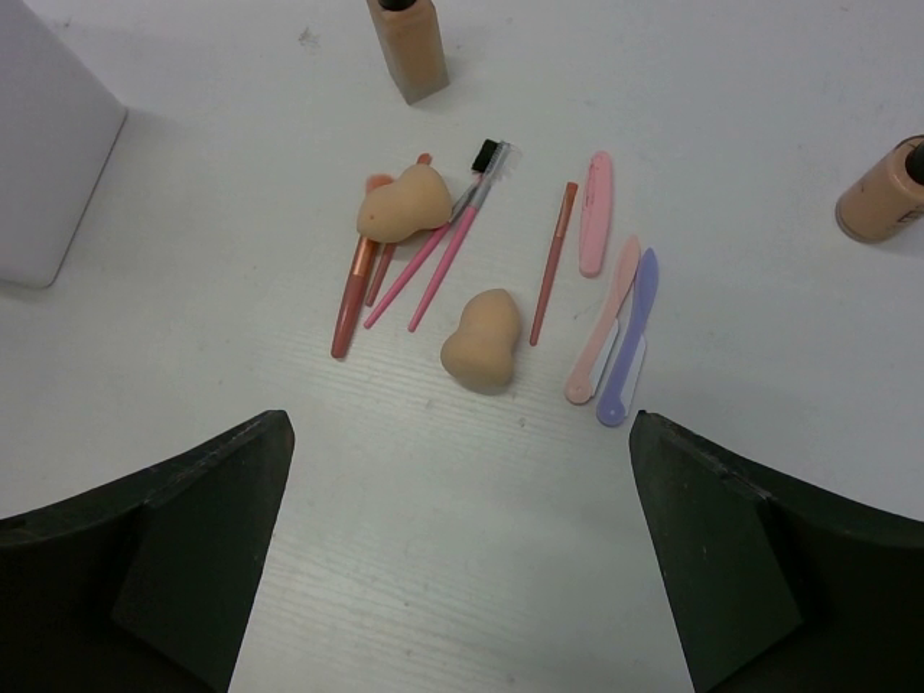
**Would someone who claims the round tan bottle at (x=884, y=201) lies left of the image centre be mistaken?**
yes

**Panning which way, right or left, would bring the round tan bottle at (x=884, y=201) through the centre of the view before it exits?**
right

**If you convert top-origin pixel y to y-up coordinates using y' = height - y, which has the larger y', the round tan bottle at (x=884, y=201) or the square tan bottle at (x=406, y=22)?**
the square tan bottle

